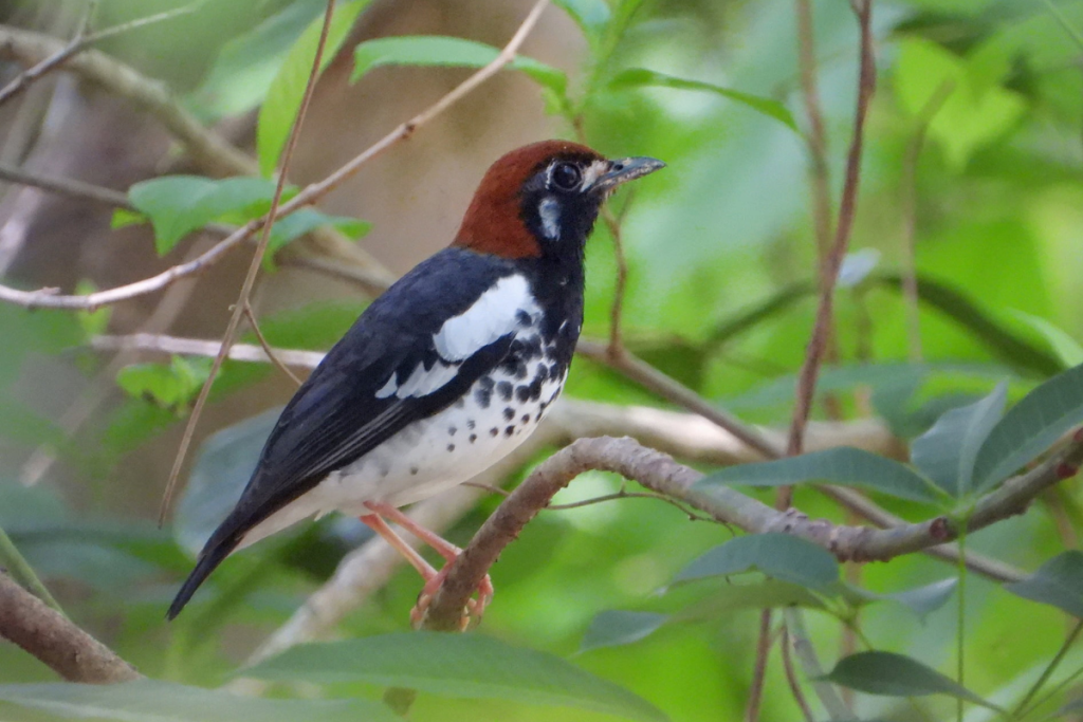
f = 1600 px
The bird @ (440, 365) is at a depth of 0.368m.
